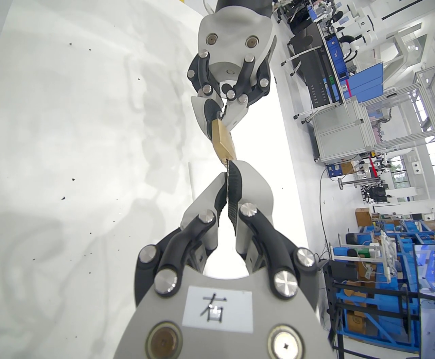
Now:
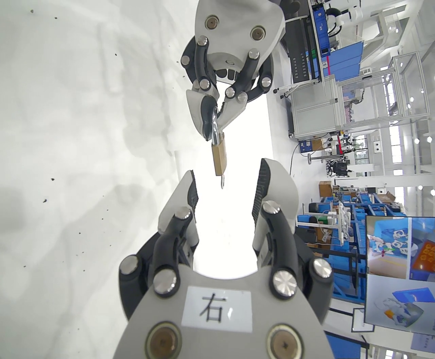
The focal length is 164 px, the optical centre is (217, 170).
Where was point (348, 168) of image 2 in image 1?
[386, 192]
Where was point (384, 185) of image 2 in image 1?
[431, 210]
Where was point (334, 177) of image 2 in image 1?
[372, 204]
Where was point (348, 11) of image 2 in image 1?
[361, 36]
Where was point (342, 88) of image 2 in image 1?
[366, 108]
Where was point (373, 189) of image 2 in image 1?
[419, 215]
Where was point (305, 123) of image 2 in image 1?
[331, 146]
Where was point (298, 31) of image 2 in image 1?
[313, 61]
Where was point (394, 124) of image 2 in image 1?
[430, 140]
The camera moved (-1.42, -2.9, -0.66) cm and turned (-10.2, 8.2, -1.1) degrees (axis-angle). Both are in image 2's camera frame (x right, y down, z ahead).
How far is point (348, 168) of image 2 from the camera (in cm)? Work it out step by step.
Match in image 1: (386, 192)
Lens distortion: too large to triangulate
Estimated depth ≈ 534.3 cm
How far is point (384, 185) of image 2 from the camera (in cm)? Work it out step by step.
Match in image 1: (431, 210)
Lens distortion: too large to triangulate
Estimated depth ≈ 465.3 cm
